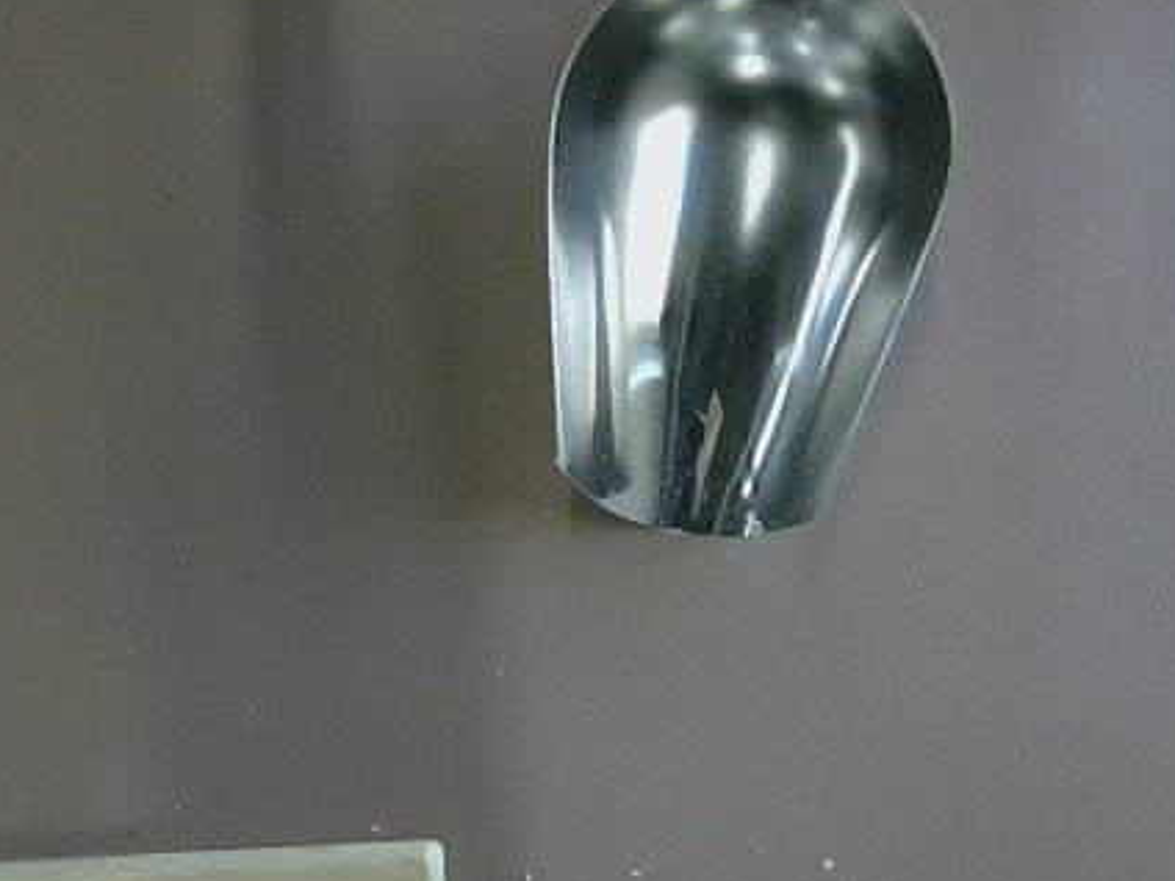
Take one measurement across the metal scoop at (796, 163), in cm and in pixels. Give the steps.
Physical span ≈ 9.5 cm
Edges: (550, 163), (949, 163)
Span in pixels = 949 - 550 = 399 px
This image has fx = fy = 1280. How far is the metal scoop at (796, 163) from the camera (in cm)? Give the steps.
Depth = focal length · physical span / span in pixels = 1280 · 9.5 / 399 = 30.5 cm
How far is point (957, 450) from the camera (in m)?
0.344
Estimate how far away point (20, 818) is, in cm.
34.2
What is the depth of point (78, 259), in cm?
34.3
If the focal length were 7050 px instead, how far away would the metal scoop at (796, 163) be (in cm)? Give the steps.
Depth = focal length · physical span / span in pixels = 7050 · 9.5 / 399 = 167.9 cm
